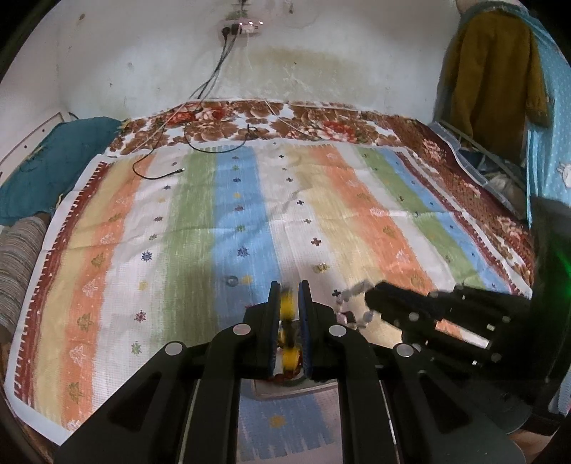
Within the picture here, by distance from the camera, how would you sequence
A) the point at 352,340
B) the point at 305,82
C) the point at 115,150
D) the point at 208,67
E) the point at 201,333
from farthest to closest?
the point at 305,82 → the point at 208,67 → the point at 115,150 → the point at 201,333 → the point at 352,340

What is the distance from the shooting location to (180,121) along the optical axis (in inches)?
29.34

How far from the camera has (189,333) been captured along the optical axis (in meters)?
0.272

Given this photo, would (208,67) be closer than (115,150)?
No

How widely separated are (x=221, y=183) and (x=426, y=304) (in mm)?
514

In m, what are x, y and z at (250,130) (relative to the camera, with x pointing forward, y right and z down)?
(0.754, -0.147, -0.396)

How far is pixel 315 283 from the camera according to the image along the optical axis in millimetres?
364

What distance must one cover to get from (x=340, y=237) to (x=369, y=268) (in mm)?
87

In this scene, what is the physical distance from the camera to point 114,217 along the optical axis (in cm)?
40.1

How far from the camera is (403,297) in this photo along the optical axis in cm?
13.3

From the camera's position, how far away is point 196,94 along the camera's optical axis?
2.495 ft

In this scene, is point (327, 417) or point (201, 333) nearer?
point (327, 417)

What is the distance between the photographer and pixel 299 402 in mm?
224

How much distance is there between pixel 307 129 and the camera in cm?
80.9

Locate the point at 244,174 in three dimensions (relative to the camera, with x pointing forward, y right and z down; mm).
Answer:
(565, -118, -164)

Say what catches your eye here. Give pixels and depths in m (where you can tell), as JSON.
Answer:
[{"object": "yellow-and-dark bead bracelet", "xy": [287, 321]}, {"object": "clear jewelry box", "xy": [296, 387]}, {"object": "bedspread", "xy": [250, 214], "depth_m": 0.460}, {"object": "small ring", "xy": [231, 281]}, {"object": "black cable", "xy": [156, 178]}]

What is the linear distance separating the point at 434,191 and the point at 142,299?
911mm

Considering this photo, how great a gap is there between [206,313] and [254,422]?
17.5 cm
